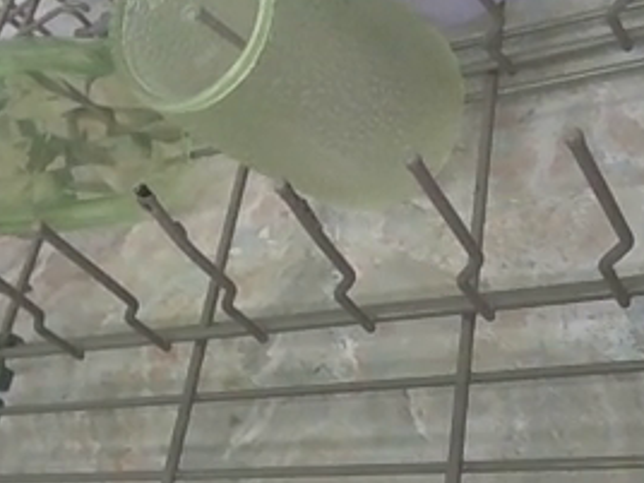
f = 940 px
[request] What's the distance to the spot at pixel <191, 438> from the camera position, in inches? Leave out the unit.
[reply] 15.0
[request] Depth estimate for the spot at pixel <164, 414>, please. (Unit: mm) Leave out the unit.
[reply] 394
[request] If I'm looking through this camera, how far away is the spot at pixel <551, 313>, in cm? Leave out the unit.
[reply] 32.7
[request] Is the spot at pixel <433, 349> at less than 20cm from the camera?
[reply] No
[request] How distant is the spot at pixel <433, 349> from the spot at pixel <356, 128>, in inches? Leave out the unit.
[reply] 3.6
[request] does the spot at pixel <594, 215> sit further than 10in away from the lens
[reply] Yes
